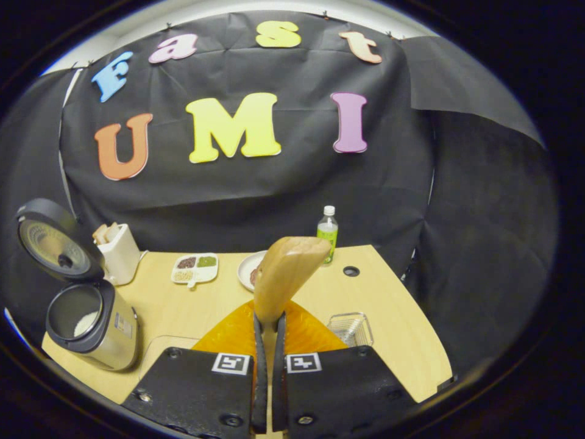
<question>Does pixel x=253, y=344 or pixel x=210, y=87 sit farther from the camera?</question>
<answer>pixel x=210, y=87</answer>
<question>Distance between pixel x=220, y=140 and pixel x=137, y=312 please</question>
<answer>72.1 cm</answer>
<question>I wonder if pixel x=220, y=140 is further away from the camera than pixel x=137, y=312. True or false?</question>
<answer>true</answer>
